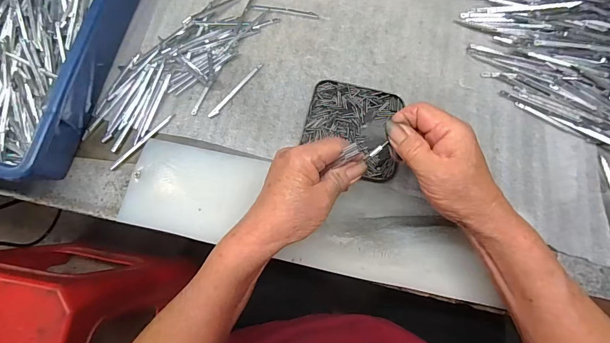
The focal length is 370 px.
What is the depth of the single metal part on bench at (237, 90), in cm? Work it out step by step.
Edge pixels: (260, 65), (209, 118)
Physical size ≈ 8.8 cm
Size in pixels = √((260 - 209)² + (118 - 65)²) = 74 px
Distance = focal length × physical size / size in pixels = 370 × 8.8 / 74 = 44.0 cm
